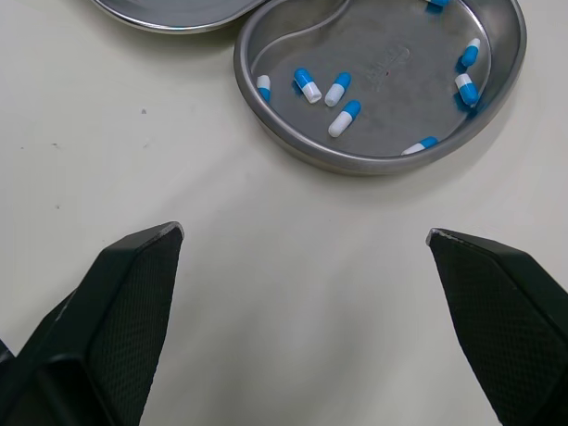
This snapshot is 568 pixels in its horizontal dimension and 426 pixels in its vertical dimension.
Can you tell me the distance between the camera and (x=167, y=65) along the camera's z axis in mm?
181

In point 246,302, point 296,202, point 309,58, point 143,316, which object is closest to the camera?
point 143,316

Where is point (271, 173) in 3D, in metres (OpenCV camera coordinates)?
(-0.006, -0.019, 0.171)

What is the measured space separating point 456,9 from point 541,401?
233 mm

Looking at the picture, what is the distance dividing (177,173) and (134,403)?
11.3 centimetres

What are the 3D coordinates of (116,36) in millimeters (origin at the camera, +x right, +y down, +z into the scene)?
(-86, -90, 182)

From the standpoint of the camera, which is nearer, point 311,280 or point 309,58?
point 311,280

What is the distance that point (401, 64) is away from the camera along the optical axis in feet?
0.678

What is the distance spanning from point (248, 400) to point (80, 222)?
3.93 inches

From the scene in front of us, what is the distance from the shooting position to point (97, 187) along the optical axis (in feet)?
0.516

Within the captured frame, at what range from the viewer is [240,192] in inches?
6.52

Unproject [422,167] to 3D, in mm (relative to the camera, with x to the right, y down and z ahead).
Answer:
(70, -23, 182)

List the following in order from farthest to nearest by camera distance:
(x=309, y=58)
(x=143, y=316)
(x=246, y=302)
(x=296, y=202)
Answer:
1. (x=309, y=58)
2. (x=296, y=202)
3. (x=246, y=302)
4. (x=143, y=316)

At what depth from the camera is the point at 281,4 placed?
182 mm

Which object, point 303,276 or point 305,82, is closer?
point 303,276

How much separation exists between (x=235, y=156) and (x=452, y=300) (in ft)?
0.375

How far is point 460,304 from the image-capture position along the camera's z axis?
3.43 inches

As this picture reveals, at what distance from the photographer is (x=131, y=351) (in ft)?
0.218

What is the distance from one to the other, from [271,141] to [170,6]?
94 mm

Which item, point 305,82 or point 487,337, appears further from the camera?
point 305,82

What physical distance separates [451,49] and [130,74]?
18.3 cm

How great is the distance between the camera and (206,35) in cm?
19.0

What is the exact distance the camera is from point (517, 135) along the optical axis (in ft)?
0.649
